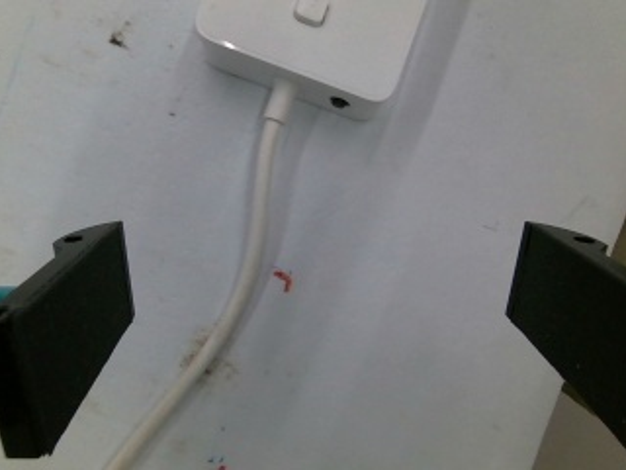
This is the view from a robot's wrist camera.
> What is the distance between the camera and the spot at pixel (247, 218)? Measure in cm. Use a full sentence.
From the viewpoint of this photo, the spot at pixel (247, 218) is 19.8 cm away.
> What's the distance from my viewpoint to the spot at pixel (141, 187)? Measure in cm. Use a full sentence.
The spot at pixel (141, 187) lies at roughly 19.3 cm from the camera.
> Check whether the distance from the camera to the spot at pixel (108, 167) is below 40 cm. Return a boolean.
true
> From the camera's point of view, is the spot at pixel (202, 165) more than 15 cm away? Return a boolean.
true
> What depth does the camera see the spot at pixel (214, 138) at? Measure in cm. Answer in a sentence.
The distance between the camera and the spot at pixel (214, 138) comes out to 19.6 cm.
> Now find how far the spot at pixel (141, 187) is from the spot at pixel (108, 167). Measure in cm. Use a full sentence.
The vector from the spot at pixel (108, 167) to the spot at pixel (141, 187) has a length of 1.8 cm.
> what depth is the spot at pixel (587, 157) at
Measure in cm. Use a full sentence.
Seen from the camera, the spot at pixel (587, 157) lies at a depth of 21.4 cm.
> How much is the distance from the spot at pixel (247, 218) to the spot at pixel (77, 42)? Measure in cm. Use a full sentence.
The estimated distance from the spot at pixel (77, 42) to the spot at pixel (247, 218) is 11.4 cm.
